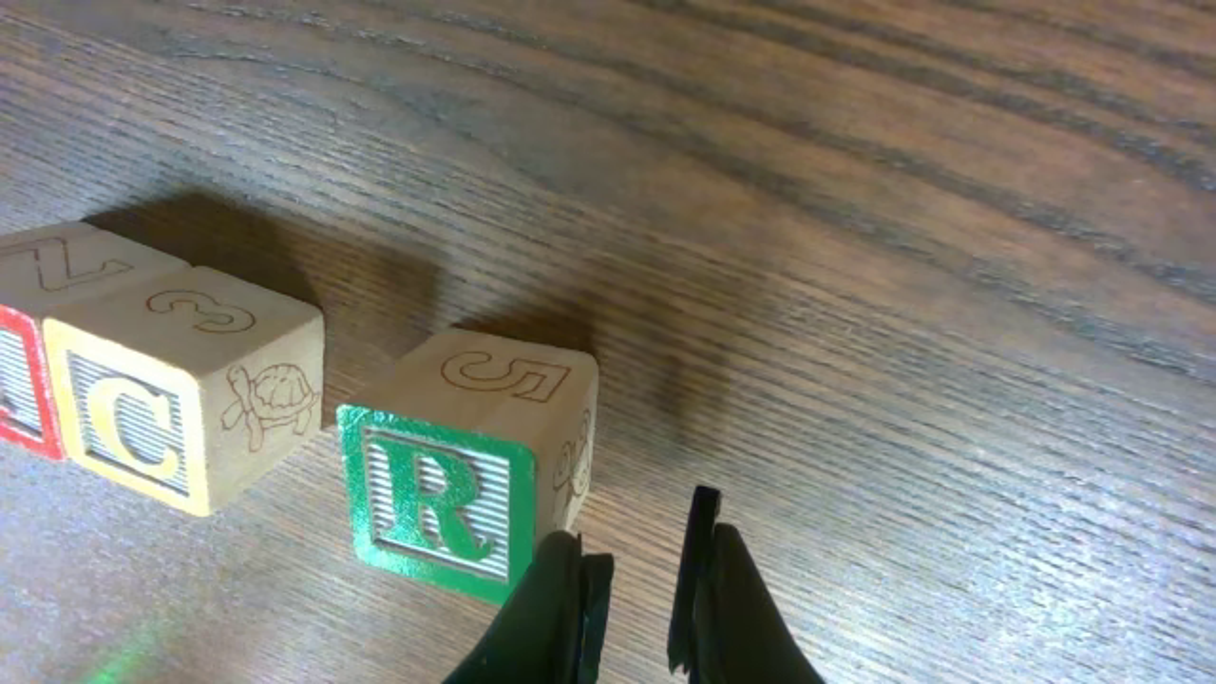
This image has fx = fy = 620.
1. Tell me how wide the block at 470,428 is. Round it.
Roughly 0.04 m.
2. which of the block at 470,428 and the cube at 69,263 does the camera see from farther away
The cube.
